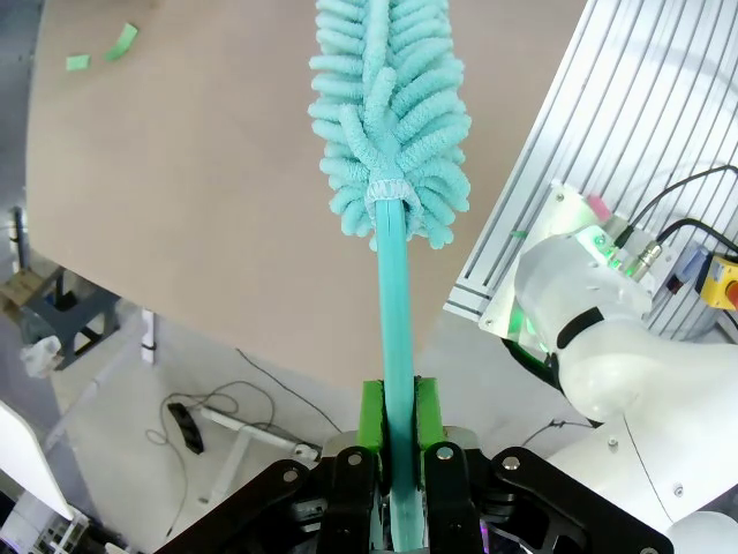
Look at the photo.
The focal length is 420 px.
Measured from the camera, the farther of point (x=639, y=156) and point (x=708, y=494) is point (x=639, y=156).
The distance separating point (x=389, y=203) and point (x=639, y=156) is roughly 20.0in.
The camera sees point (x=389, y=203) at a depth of 5.4in.
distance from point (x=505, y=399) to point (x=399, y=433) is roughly 64.5in
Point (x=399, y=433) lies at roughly 5.0in from the camera.
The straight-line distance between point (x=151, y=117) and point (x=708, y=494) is 23.9in.
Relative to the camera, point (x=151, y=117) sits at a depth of 15.2in.
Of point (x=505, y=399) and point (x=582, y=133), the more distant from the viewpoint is point (x=505, y=399).
